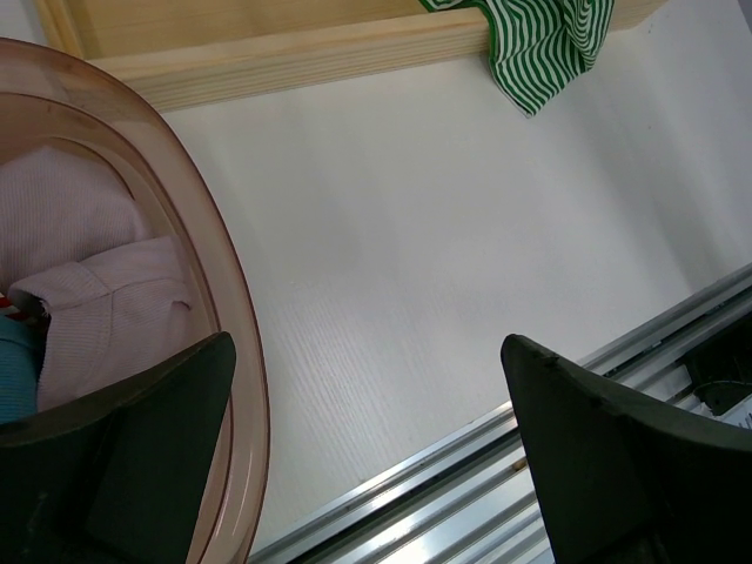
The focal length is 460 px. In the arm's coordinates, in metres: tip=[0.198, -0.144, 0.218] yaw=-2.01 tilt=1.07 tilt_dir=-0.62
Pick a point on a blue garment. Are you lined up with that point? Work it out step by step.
Blue garment: at (21, 347)
Spot straight below the gripper: (286, 357)
Gap right in the picture ≈ -0.129 m
Gap up in the picture ≈ 0.000 m
Picture right, in the arm's axes = (cos(yaw), sin(yaw)) = (cos(-2.01), sin(-2.01)) = (-0.425, -0.905)
Picture up, in the arm's axes = (-sin(yaw), cos(yaw)) = (0.905, -0.425)
Move = gap right × picture right + gap up × picture up = -0.129 × (-0.425, -0.905) + 0.000 × (0.905, -0.425) = (0.055, 0.117) m
Target = tip + move = (0.198, -0.144) + (0.055, 0.117) = (0.253, -0.027) m
Distance to move = √(0.055² + 0.117²) = 0.129 m
Lined up (within 0.02 m)? 0.129 ≥ 0.02, so no
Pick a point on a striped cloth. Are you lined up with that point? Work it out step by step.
Striped cloth: at (546, 41)
Spot straight below the gripper: (286, 357)
Gap right in the picture ≈ 0.219 m
Gap up in the picture ≈ 0.293 m
Picture right, in the arm's axes = (cos(yaw), sin(yaw)) = (cos(-2.01), sin(-2.01)) = (-0.425, -0.905)
Picture up, in the arm's axes = (-sin(yaw), cos(yaw)) = (0.905, -0.425)
Move = gap right × picture right + gap up × picture up = 0.219 × (-0.425, -0.905) + 0.293 × (0.905, -0.425) = (0.172, -0.323) m
Target = tip + move = (0.198, -0.144) + (0.172, -0.323) = (0.370, -0.467) m
Distance to move = √(0.172² + (-0.323)²) = 0.366 m
Lined up (within 0.02 m)? 0.366 ≥ 0.02, so no
